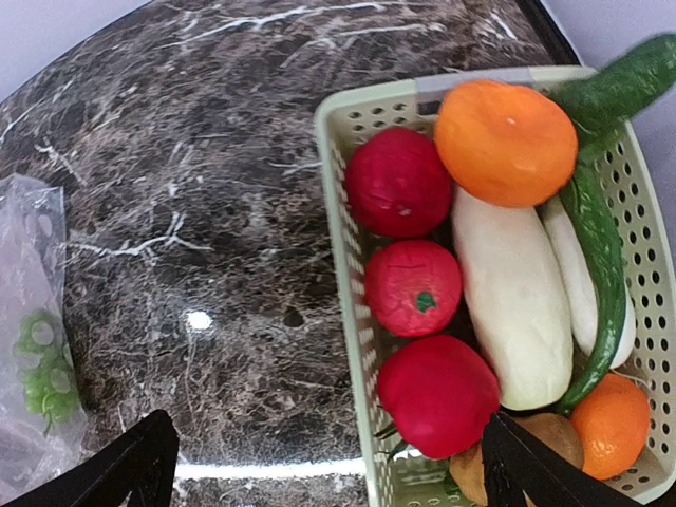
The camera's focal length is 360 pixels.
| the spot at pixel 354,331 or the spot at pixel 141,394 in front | the spot at pixel 354,331 |
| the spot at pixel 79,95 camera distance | 0.381 meters |
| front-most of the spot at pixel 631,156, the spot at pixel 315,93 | the spot at pixel 631,156 |
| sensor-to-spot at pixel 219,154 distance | 0.315 meters |
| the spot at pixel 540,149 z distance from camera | 0.158 meters |
